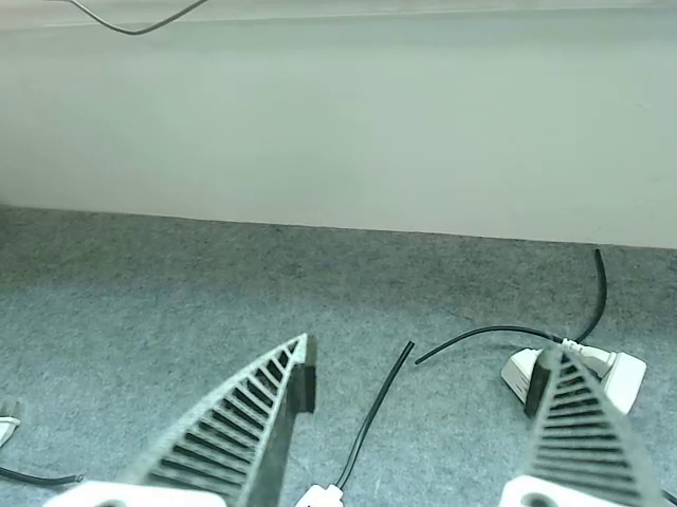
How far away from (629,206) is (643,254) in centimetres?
5.7

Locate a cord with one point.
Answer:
(615, 372)

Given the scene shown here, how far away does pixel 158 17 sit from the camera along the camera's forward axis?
392mm

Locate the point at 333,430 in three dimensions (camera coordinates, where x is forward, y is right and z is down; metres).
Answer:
(0.380, -0.014, 0.140)

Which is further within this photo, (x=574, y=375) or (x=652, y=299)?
(x=652, y=299)

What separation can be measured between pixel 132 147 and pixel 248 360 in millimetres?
274

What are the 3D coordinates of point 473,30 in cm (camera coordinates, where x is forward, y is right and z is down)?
(35.1, 8.9, -16.4)

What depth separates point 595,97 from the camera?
0.37 metres

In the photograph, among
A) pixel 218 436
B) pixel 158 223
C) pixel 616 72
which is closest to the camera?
pixel 218 436

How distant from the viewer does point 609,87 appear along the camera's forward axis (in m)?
0.36

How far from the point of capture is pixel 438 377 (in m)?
0.40

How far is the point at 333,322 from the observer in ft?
1.47

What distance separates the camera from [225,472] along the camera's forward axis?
84 millimetres

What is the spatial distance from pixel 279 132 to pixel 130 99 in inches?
6.00

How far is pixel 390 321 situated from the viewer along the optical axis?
0.44 m

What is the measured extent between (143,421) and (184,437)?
0.36 m

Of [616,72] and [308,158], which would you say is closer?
[616,72]

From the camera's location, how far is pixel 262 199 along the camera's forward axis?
539mm
